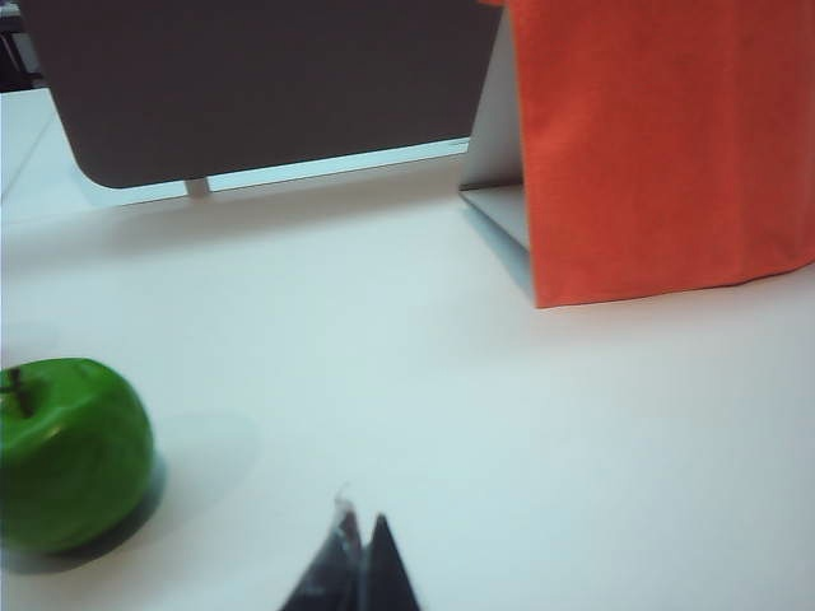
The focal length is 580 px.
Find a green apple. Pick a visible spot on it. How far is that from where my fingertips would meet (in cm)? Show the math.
Where the fingertips would meet: pixel (361, 538), depth ≈ 9.5 cm
Green apple: pixel (78, 435), depth ≈ 22.6 cm
Ahead = object depth − fingertip depth = 22.6 − 9.5 = 13.1 cm
Right of the fingertips ≈ -12.3 cm
Down from the fingertips ≈ 1.2 cm
Distance = √(ahead² + right² + down²) = √(13.1² + (-12.3)² + 1.2²) = 18.0 cm
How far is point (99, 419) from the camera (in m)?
0.235
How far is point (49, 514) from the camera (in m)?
0.222
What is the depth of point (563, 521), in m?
0.252
